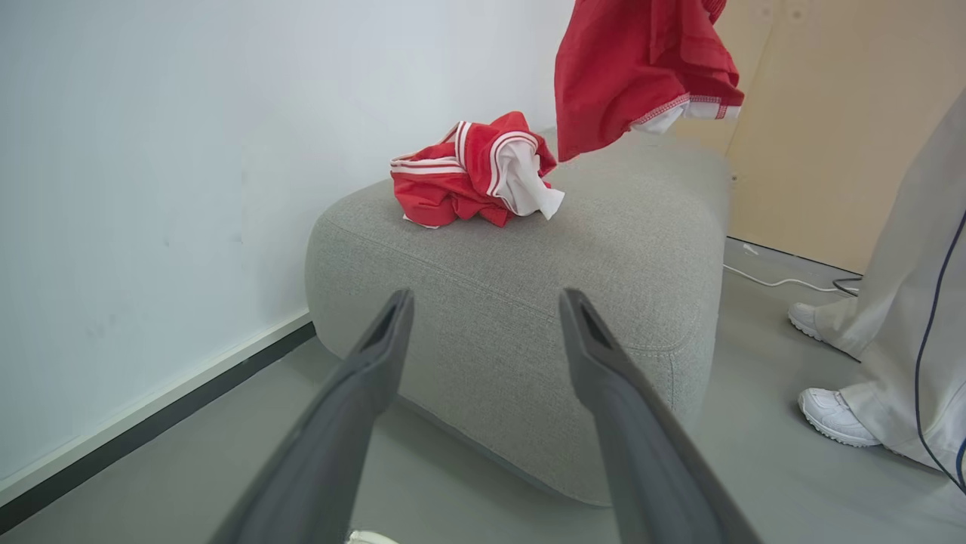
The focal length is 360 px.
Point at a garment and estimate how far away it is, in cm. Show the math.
Position in the image: (633, 68)
Endpoints: (553, 81), (738, 72)
Size in pixels = sqrt((738 - 553)^2 + (81 - 72)^2) = 185 px
True size ≈ 15.4 cm
Distance from the camera = focal length * true size / size in pixels = 360 * 15.4 / 185 = 30.0 cm
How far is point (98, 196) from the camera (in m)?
0.392
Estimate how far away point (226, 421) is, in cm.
56.7
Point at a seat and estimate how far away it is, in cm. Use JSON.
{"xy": [529, 302], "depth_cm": 39.3}
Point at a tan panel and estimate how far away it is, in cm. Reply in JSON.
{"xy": [838, 128], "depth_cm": 107.8}
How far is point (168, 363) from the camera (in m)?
0.520
